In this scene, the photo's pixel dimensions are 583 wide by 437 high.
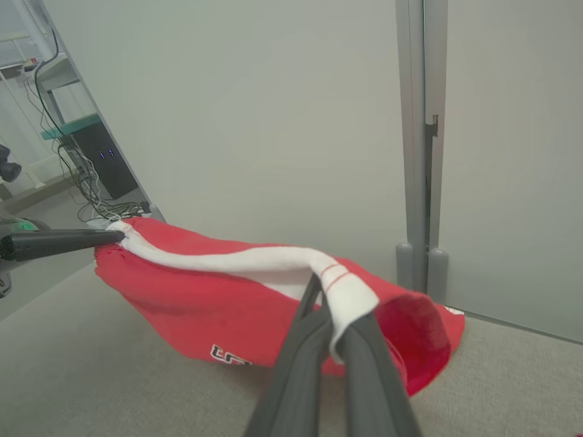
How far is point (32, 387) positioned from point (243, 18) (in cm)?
64.1

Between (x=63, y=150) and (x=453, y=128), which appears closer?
(x=453, y=128)

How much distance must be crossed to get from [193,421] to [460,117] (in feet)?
1.692

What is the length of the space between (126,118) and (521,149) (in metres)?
1.047

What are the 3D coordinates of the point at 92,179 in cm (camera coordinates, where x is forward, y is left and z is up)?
(192.7, 117.5, 22.3)

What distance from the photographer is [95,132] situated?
190.0cm

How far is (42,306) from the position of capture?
51.3 centimetres

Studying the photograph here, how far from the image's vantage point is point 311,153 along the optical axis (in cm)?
65.1

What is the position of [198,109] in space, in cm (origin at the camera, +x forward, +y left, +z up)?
(78.3, 22.3, 26.4)

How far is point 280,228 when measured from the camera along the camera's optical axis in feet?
2.777

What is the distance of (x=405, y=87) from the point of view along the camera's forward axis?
0.473m

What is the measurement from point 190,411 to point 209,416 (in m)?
0.021

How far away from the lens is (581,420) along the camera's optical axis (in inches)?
7.28

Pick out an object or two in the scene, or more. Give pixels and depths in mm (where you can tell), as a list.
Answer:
- garment [214,309]
- grey post [420,181]: 540 mm

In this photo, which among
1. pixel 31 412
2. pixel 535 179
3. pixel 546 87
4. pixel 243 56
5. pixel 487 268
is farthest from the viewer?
pixel 243 56

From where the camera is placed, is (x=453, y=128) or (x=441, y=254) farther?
(x=441, y=254)

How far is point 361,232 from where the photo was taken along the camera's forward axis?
26.88 inches

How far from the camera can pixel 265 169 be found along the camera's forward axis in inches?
29.95
